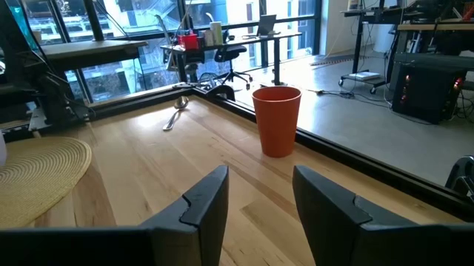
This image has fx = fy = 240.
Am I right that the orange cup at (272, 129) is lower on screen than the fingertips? No.
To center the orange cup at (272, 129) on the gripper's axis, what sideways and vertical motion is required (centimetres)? The gripper should go 3.7 cm right and 7.2 cm down.
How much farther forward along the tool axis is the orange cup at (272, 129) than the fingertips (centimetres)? About 26.2 cm.
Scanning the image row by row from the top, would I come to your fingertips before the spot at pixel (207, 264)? Yes.
